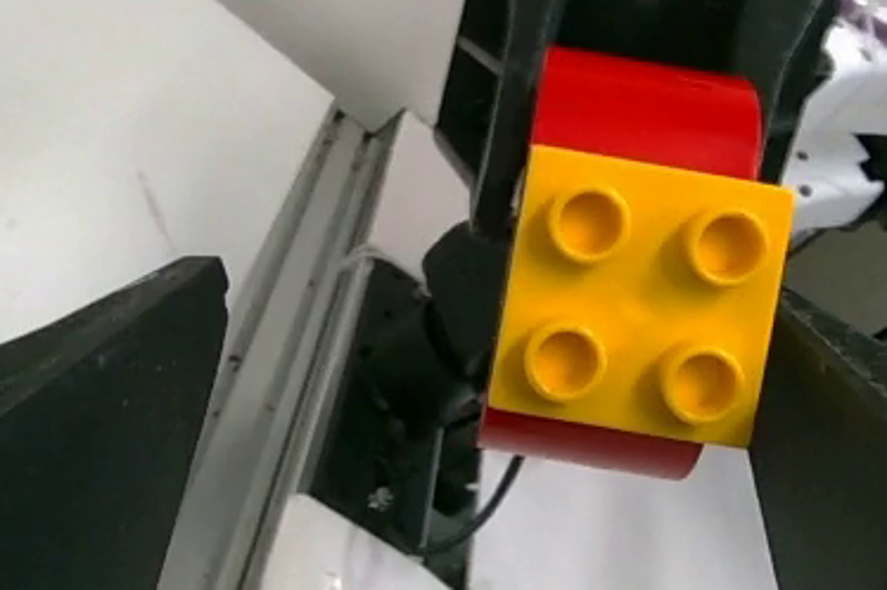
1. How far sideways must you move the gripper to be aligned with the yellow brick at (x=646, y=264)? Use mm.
Right 22 millimetres
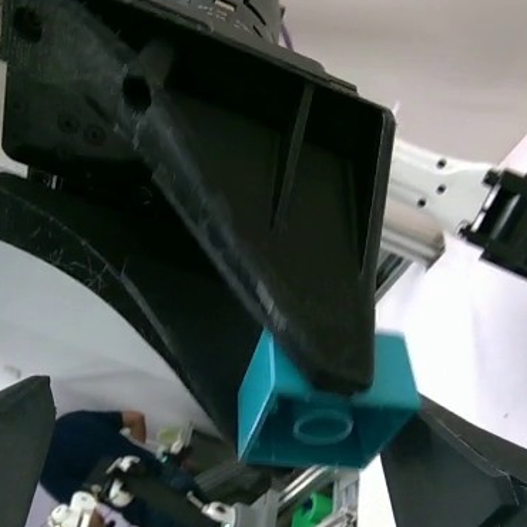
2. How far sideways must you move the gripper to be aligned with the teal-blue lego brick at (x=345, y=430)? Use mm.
Right 29 millimetres
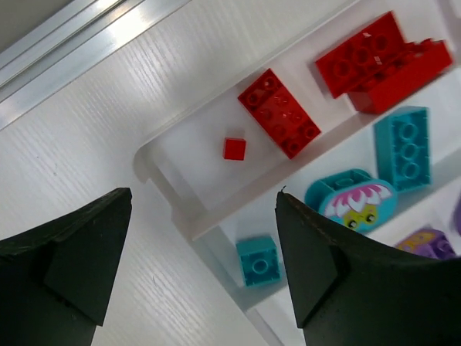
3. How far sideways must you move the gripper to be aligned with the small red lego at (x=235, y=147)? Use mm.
Right 22 millimetres
